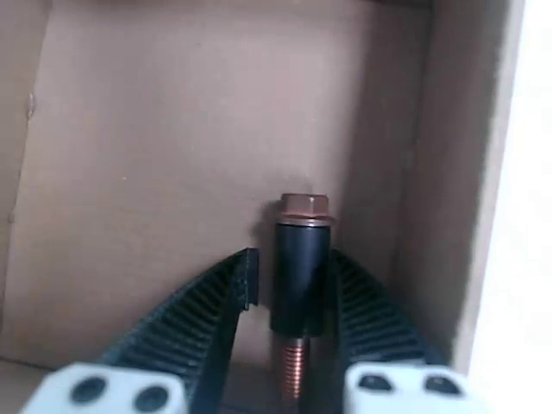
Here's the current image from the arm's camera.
<question>Checking: how far is the cardboard box seen at column 154, row 128 from my camera right now? Use inches. Format: JSON</question>
<answer>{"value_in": 5.8}</answer>
<question>Pixel column 15, row 157: less than 3in from camera? Format: JSON</question>
<answer>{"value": false}</answer>
<question>Of pixel column 51, row 144 and pixel column 404, row 324, which lies nearer to the camera? Format: JSON</question>
<answer>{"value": "pixel column 404, row 324"}</answer>
